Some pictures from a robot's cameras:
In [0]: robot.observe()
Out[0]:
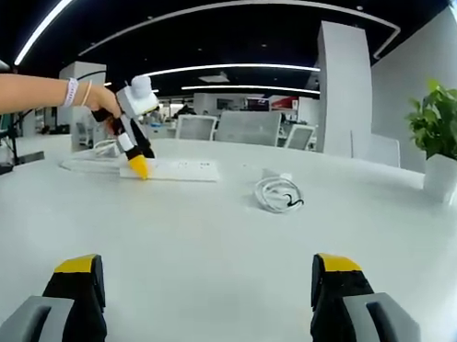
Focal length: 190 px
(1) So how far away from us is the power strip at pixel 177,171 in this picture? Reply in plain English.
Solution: The image puts the power strip at pixel 177,171 at a depth of 38.1 cm.
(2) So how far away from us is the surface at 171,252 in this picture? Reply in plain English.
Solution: From the viewpoint of this photo, the surface at 171,252 is 16.7 cm away.
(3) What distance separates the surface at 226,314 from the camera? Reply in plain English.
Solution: The surface at 226,314 has a depth from the camera of 10.6 cm.
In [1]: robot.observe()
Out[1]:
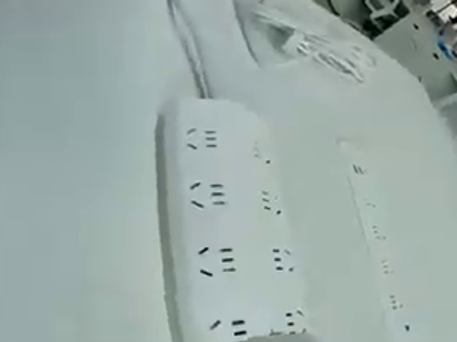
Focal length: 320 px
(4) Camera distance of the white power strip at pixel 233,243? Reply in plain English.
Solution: From the viewpoint of this photo, the white power strip at pixel 233,243 is 20.2 cm away.
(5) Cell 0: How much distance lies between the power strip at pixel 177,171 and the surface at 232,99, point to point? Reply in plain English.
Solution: The segment joining the power strip at pixel 177,171 and the surface at 232,99 has a length of 458.6 cm.
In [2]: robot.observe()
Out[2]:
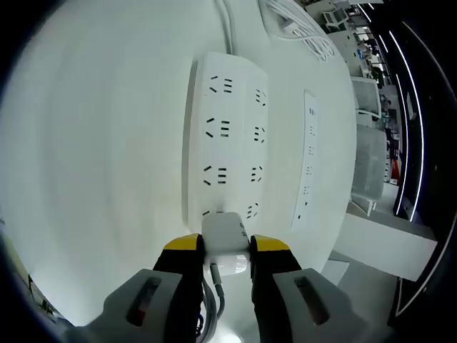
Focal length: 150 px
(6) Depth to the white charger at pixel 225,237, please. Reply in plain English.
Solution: The white charger at pixel 225,237 lies at roughly 10.1 cm from the camera.
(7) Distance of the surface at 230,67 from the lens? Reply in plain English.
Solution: The distance between the lens and the surface at 230,67 is 13.3 cm.
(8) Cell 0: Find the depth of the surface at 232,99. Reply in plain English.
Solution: The image puts the surface at 232,99 at a depth of 460.6 cm.
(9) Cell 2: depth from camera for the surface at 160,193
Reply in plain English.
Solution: The distance from the camera to the surface at 160,193 comes out to 14.7 cm.
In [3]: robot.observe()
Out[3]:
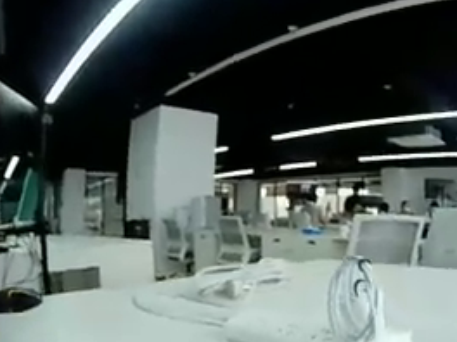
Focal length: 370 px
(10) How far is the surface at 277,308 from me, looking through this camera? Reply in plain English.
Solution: The distance from the camera to the surface at 277,308 comes out to 56.5 cm.
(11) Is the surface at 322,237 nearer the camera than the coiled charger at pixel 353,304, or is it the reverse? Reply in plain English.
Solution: In this photo, of the surface at 322,237 and the coiled charger at pixel 353,304, the one closer to the camera is the coiled charger at pixel 353,304.
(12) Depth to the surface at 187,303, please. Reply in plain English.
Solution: The image puts the surface at 187,303 at a depth of 62.6 cm.
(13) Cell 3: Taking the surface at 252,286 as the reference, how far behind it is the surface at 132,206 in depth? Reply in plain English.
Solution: The depth gap between the surface at 252,286 and the farther surface at 132,206 is 449.5 cm.
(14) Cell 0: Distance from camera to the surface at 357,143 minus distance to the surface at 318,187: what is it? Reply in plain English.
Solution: The offset in depth of the surface at 357,143 relative to the surface at 318,187 is 178.2 cm.
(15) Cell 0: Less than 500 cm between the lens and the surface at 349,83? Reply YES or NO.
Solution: YES
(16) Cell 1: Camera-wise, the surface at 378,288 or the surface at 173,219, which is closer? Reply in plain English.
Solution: When the surface at 378,288 and the surface at 173,219 are compared by distance to the camera, the closer is the surface at 173,219.
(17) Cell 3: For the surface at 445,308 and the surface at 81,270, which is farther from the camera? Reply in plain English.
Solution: For the surface at 445,308 versus the surface at 81,270, the deeper object is the surface at 81,270.
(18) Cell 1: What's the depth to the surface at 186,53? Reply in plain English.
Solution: The camera is separated from the surface at 186,53 by 32.3 cm.
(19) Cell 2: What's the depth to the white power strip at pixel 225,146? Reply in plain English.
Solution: The depth at the white power strip at pixel 225,146 is 14.5 cm.
